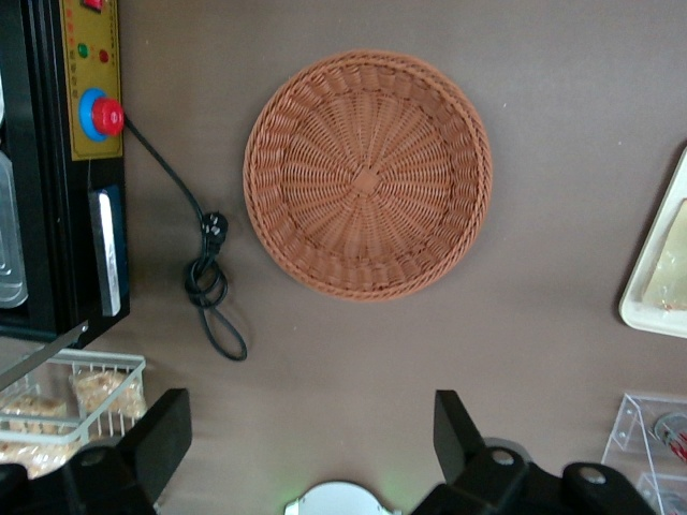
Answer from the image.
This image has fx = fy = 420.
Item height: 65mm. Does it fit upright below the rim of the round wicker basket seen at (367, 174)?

No.

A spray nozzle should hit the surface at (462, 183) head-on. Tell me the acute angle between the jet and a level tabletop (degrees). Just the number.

28

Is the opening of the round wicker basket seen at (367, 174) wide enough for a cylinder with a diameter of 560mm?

No.

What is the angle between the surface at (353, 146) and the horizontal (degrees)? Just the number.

2

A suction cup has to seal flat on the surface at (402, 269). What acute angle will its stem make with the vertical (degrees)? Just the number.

55

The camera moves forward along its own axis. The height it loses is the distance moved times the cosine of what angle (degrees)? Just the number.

17

